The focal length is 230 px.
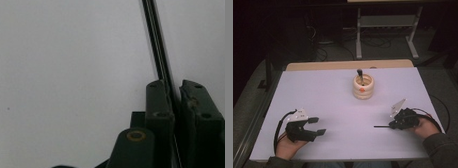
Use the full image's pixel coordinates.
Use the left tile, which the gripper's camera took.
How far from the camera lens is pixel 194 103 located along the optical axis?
76mm

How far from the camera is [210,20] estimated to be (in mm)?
112

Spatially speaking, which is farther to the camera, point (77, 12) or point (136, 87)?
point (77, 12)

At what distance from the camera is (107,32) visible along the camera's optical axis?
120 millimetres

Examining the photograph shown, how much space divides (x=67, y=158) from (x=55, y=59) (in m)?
0.049

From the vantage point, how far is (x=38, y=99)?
0.393ft

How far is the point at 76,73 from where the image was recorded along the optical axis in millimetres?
119

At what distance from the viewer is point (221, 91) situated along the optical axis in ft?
0.348

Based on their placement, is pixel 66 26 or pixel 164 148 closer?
pixel 164 148

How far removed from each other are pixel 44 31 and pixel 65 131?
2.04 inches

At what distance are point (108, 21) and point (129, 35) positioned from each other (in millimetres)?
13

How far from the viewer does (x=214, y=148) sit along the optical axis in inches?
2.66

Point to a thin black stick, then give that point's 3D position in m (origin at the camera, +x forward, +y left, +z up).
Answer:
(153, 34), at (0.099, -0.018, 0.022)

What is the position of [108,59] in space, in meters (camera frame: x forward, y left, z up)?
(0.118, 0.002, 0.013)

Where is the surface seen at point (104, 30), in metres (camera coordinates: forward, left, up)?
(0.120, 0.003, 0.027)

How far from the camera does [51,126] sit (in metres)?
0.117

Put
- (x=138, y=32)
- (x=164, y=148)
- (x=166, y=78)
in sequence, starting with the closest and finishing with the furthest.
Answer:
1. (x=164, y=148)
2. (x=166, y=78)
3. (x=138, y=32)

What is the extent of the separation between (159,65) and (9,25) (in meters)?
0.083
